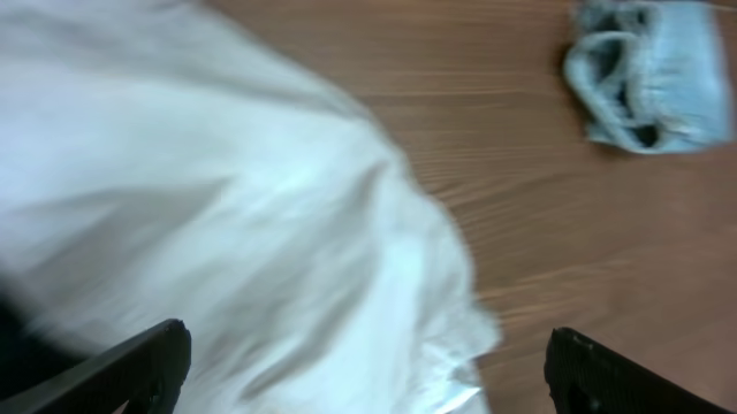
### If you measured from the camera, would the spot at pixel column 586, row 188 or the spot at pixel column 713, row 259 be closer?
The spot at pixel column 586, row 188.

### depth from camera for the spot at pixel column 236, row 109
About 0.316 metres.

### What's the straight distance from the spot at pixel column 236, row 109 over to the spot at pixel column 586, row 188?
About 0.433 metres.

### What's the distance to the spot at pixel column 219, row 342 from the camera position?
About 0.300 metres.

### Is the spot at pixel column 121, row 265 in front of the spot at pixel column 645, row 161, as seen from the camera?
Yes.

### In this image, is the spot at pixel column 631, row 231 over 1 metre away from the camera?
No.

### How far are the spot at pixel column 713, row 259 and the spot at pixel column 121, row 265 from each other?
About 0.801 metres.

